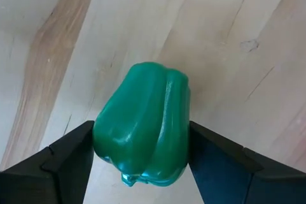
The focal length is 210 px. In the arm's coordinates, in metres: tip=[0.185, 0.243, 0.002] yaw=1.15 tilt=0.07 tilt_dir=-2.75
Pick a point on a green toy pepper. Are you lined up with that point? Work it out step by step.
Green toy pepper: at (143, 125)
Going straight down, the gripper lands at: (143, 131)
Error right in the image ≈ -0.001 m
Error up in the image ≈ 0.012 m
Image right, in the arm's axes = (cos(yaw), sin(yaw)) = (cos(1.15), sin(1.15)) = (0.408, 0.913)
Image up, in the arm's axes = (-sin(yaw), cos(yaw)) = (-0.913, 0.408)
Move = error right * image right + error up * image up = -0.001 * (0.408, 0.913) + 0.012 * (-0.913, 0.408) = (-0.011, 0.004) m
New position = tip + move = (0.185, 0.243) + (-0.011, 0.004) = (0.174, 0.247) m
Length of the move = sqrt((-0.011)^2 + 0.004^2) = 0.012 m
Lined up (within 0.02 m)? 0.012 < 0.02, so yes
